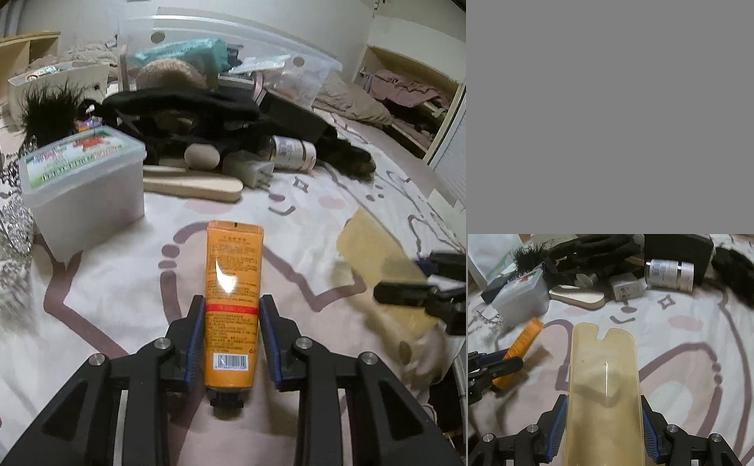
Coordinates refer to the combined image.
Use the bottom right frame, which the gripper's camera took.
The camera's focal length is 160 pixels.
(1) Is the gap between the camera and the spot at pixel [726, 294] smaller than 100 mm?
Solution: nope
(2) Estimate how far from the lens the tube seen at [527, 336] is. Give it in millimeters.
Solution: 166 mm
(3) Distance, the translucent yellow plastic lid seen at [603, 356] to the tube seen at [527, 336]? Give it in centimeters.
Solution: 9.6 cm
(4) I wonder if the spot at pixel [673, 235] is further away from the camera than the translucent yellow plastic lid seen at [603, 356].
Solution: yep
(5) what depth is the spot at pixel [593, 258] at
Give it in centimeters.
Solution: 21.2 cm
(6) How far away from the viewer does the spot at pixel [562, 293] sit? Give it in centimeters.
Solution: 27.3 cm
